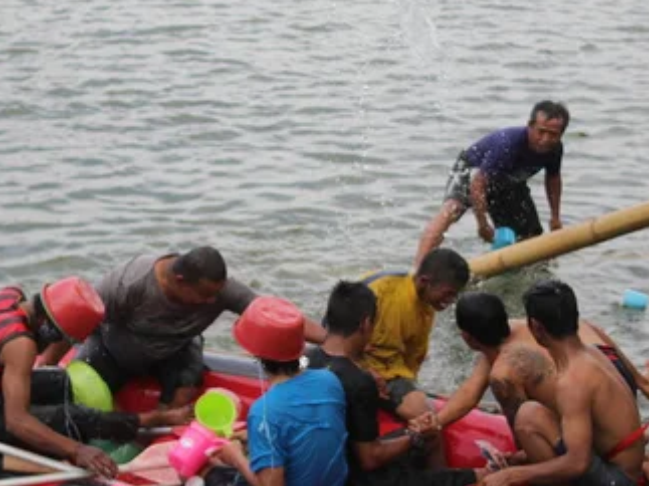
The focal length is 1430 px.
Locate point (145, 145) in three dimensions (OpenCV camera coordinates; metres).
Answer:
(-1.70, -0.93, 13.57)

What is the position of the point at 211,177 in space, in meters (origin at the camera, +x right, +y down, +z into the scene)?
(-1.02, -0.59, 12.91)

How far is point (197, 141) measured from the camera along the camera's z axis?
45.0ft

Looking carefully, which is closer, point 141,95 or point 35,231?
point 35,231

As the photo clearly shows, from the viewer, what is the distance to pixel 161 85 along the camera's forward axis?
14995 mm

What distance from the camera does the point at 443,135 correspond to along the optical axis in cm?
1393

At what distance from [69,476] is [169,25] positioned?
1042 cm

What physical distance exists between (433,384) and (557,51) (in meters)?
7.71

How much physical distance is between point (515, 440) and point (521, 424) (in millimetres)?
377

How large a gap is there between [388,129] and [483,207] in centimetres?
356

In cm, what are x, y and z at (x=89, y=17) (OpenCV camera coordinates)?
(-281, -270, 1699)

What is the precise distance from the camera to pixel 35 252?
11.4m

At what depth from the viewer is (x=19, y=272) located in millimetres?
11042

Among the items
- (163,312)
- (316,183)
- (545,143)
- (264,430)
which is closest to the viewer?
(264,430)

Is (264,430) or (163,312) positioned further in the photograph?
(163,312)

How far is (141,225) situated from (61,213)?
2.45 feet

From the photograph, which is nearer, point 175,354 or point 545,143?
point 175,354

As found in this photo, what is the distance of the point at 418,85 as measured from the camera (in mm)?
15300

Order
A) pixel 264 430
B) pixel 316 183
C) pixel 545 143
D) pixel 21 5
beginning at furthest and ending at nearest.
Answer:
pixel 21 5, pixel 316 183, pixel 545 143, pixel 264 430

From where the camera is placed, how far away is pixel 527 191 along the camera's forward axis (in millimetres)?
11018

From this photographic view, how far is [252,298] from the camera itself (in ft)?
26.5

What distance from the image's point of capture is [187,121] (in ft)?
46.4

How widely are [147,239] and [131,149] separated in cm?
205
